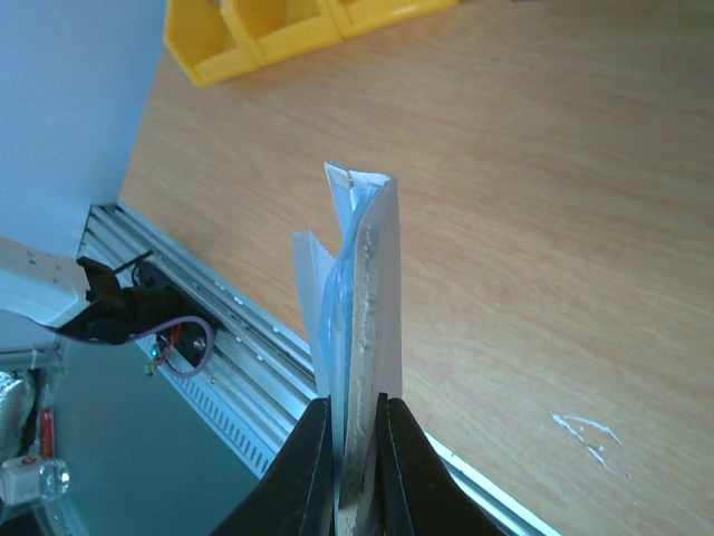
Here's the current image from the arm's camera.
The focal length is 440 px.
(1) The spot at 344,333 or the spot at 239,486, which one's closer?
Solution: The spot at 344,333
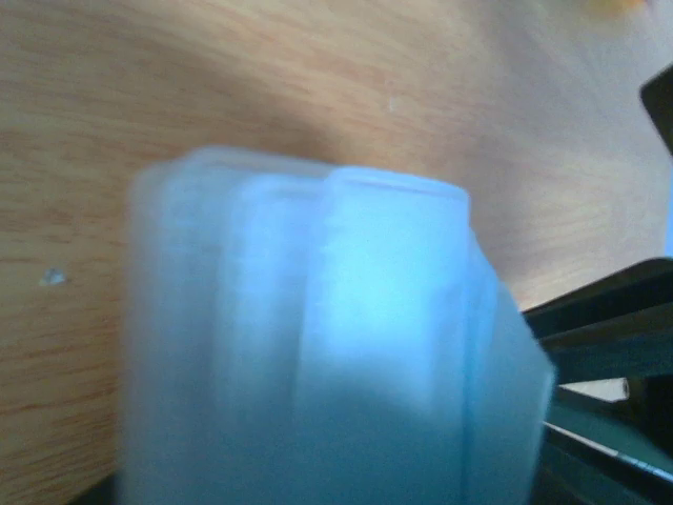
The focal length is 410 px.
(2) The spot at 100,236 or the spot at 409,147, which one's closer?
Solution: The spot at 100,236
